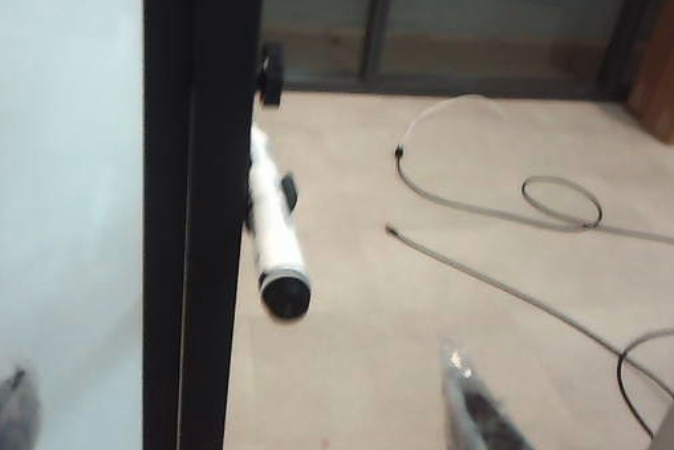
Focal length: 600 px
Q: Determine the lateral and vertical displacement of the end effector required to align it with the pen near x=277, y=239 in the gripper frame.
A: right by 0.1 cm; down by 4.7 cm
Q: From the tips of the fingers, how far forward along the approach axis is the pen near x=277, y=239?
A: approximately 8.8 cm
